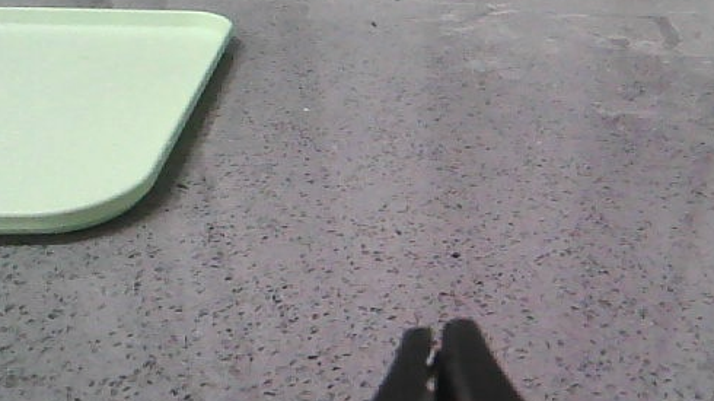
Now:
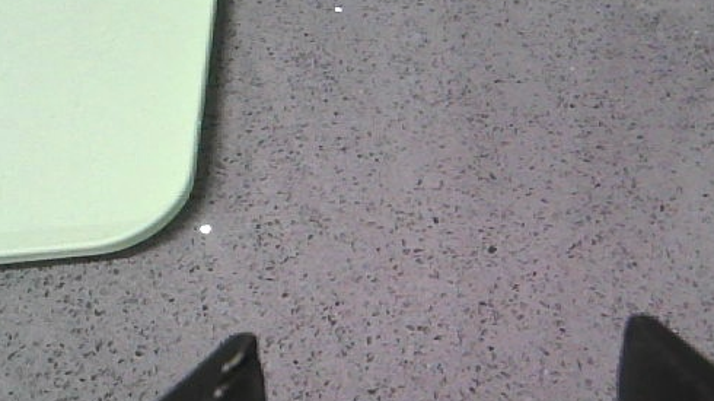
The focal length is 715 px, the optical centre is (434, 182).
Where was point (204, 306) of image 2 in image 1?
[137, 283]
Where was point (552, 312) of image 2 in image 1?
[519, 303]
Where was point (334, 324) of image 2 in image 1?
[278, 302]
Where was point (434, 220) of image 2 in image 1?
[397, 232]
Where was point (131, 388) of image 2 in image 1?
[34, 343]
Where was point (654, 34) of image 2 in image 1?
[616, 127]
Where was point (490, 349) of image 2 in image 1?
hidden
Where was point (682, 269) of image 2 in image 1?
[656, 277]
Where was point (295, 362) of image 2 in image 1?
[228, 330]
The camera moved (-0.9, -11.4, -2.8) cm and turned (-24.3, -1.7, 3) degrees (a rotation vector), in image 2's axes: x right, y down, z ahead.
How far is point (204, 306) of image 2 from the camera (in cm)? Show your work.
Match in image 1: (137, 283)
Lens distortion: small
With the camera's turn undone = (137, 283) rotated by (24.3, 1.7, -3) degrees = (152, -10)
Disparity in y = -10 - 306 = -316 px
Pixels from centre = -10 - 182 = -192 px
Depth = (focal length · move down - pixels from centre · move ahead) / disparity = (715 · (-11.4) - (-192) · (-2.8)) / (-316) = (-8151 - 537.6) / (-316) = -8688.6 / (-316) = 27.5 cm
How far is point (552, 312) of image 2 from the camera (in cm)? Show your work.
Match in image 1: (519, 303)
Lens distortion: small
With the camera's turn undone = (519, 303) rotated by (24.3, 1.7, -3) degrees = (541, -11)
Disparity in y = -11 - 312 = -323 px
Pixels from centre = -11 - 182 = -193 px
Depth = (focal length · move down - pixels from centre · move ahead) / disparity = (715 · (-11.4) - (-193) · (-2.8)) / (-323) = (-8151 - 540.4) / (-323) = -8691.4 / (-323) = 26.9 cm
